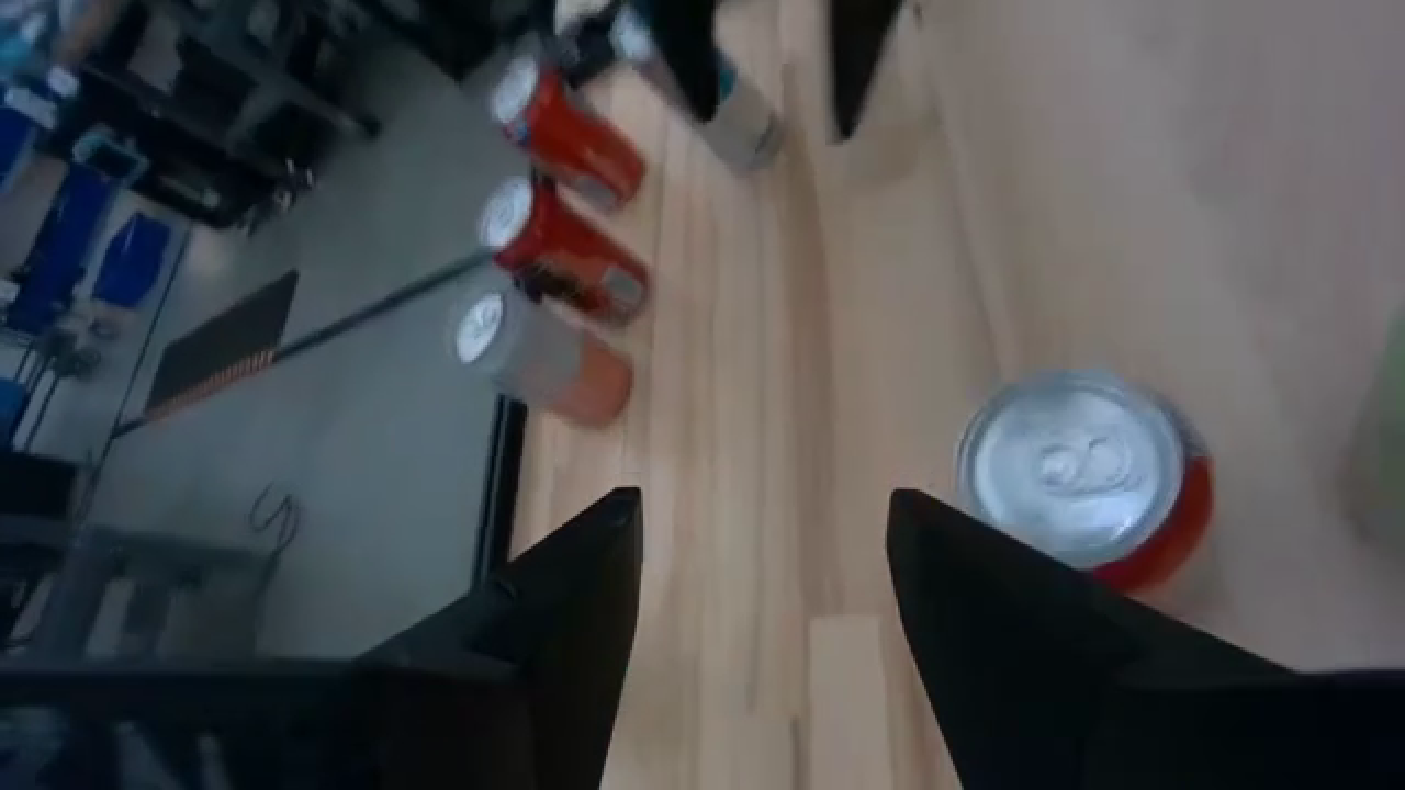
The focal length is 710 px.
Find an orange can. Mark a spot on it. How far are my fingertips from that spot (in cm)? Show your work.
Where the fingertips would meet: at (773, 526), depth ~ 11.0 cm
Orange can: at (567, 139), depth ~ 54.8 cm
Ahead = object depth - fingertip depth = 54.8 - 11.0 = 43.8 cm
Right of the fingertips ~ -11.8 cm
Down from the fingertips ~ -22.2 cm
Total distance = sqrt(ahead**2 + right**2 + down**2) = sqrt(43.8**2 + (-11.8)**2 + (-22.2)**2) = 50.5 cm
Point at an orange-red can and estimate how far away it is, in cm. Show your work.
Location: (543, 240)
Opposite edges: (489, 197), (634, 315)
Size in the image = sqrt((634 - 489)**2 + (315 - 197)**2) = 187 px
True size ~ 13.2 cm
Distance from the camera = focal length * true size / size in the image = 710 * 13.2 / 187 = 50.1 cm
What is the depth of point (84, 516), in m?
3.769
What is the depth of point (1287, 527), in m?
0.250
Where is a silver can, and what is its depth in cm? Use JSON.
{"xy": [1070, 453], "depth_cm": 18.6}
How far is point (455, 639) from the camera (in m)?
0.062
